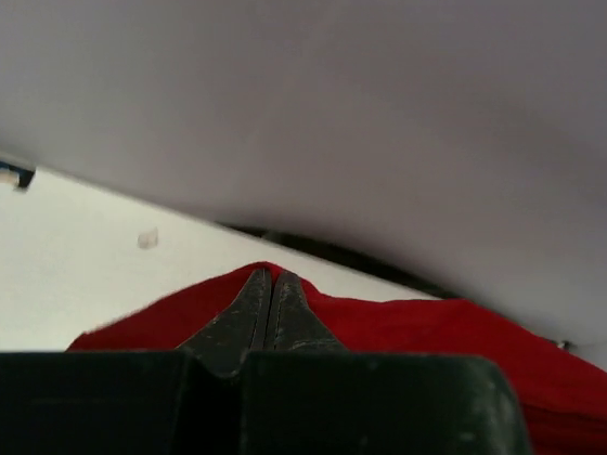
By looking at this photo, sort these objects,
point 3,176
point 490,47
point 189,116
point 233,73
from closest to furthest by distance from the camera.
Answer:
point 490,47 < point 233,73 < point 189,116 < point 3,176

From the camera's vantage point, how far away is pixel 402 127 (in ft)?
1.52

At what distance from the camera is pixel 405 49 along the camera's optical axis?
1.255 feet

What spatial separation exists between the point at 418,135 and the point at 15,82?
0.42 meters

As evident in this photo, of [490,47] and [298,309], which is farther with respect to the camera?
[490,47]

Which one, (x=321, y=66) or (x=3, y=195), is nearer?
(x=321, y=66)

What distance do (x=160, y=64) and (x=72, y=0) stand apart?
0.09 m

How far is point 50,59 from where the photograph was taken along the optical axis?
39.8 cm

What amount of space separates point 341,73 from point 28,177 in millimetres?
398

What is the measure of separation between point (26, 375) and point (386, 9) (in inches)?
15.02

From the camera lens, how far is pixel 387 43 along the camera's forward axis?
37.9 cm

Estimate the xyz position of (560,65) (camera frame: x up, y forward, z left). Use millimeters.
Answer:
(143, 380, -227)

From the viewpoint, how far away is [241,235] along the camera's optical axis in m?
0.62

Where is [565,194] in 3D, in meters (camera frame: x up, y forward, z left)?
(0.040, 0.528, -0.322)

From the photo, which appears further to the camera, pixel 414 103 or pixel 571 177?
pixel 571 177

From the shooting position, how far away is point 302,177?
0.55 m

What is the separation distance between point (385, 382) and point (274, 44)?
396 mm

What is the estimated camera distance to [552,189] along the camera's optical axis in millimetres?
522

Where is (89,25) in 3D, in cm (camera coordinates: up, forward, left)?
(17.7, 36.8, 18.8)

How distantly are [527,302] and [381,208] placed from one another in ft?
1.28

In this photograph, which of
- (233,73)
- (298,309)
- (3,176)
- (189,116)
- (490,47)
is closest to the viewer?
(298,309)

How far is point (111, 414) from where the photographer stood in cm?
3.1

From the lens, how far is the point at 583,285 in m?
0.70
